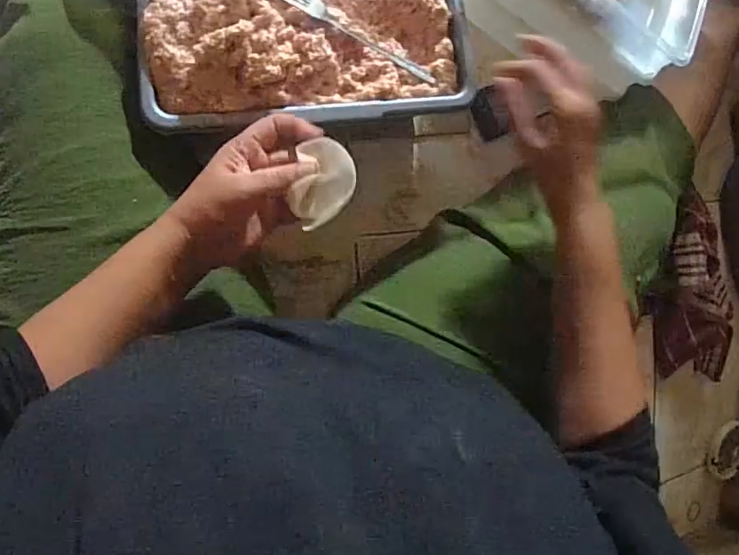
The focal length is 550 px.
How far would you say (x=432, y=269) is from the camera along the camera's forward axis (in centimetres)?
50.6

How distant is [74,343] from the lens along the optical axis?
321 mm

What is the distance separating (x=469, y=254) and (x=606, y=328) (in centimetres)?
15.7

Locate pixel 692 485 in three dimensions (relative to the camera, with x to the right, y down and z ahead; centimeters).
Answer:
(51.0, 34.1, 70.8)

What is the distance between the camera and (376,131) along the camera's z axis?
0.58m

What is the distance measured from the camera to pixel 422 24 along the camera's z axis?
0.48m

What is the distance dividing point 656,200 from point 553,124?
0.19 meters

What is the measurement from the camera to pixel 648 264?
0.50 m

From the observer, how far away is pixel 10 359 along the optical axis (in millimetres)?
310

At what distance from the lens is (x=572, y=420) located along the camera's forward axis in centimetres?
38.6

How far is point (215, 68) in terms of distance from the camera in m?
0.41

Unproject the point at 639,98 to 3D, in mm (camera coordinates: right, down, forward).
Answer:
(340, -207, 590)

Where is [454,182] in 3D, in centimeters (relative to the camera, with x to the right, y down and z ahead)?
(9.6, -10.4, 60.1)

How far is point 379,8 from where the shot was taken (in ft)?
1.60

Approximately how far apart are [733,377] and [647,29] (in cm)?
52.5
